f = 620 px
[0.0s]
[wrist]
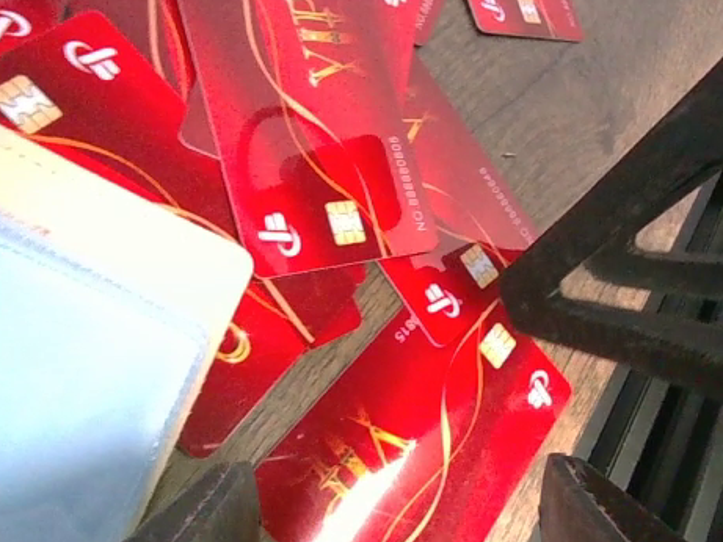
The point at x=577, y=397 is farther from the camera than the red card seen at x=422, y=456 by three centimetres.
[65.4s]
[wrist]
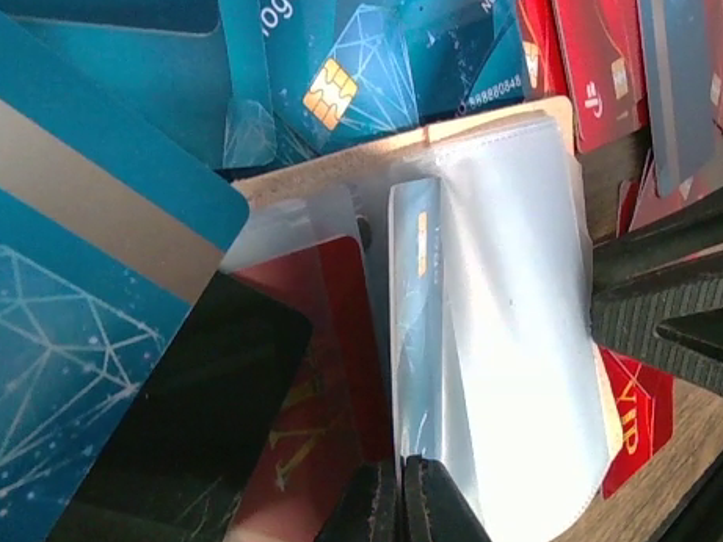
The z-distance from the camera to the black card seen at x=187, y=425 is nine centimetres.
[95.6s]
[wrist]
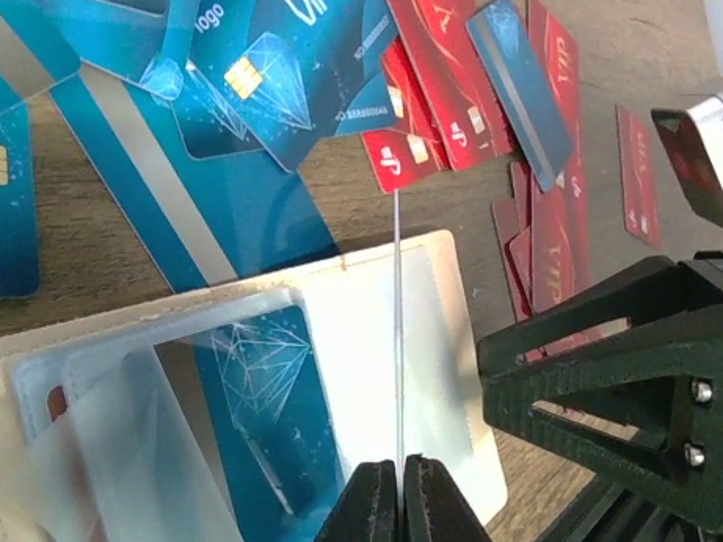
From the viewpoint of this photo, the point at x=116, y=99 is fifteen centimetres away.
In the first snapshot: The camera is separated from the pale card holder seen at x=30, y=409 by ten centimetres.
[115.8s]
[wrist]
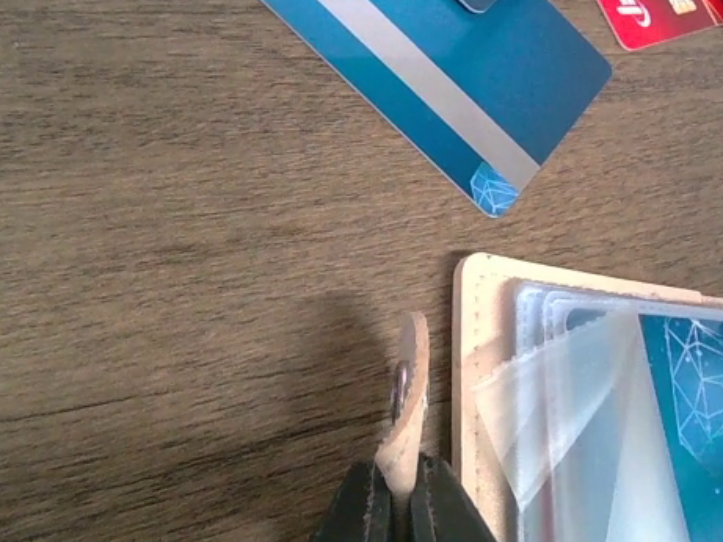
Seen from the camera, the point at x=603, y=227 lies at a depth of thirteen centimetres.
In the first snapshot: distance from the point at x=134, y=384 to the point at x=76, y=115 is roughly six centimetres
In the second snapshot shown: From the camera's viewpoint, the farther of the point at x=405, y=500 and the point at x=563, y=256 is the point at x=563, y=256.
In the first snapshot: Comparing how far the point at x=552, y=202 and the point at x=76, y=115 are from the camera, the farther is the point at x=552, y=202.
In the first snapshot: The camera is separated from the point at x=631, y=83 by twenty-three centimetres.
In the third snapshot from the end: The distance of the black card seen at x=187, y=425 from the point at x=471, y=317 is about seven centimetres.
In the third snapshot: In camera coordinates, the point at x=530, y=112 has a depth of twenty-nine centimetres.
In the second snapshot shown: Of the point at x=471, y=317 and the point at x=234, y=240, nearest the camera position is the point at x=234, y=240.
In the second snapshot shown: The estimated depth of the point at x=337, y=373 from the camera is twelve centimetres.
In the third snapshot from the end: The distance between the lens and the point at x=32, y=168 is eight centimetres.
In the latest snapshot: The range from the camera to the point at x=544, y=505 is ten centimetres.
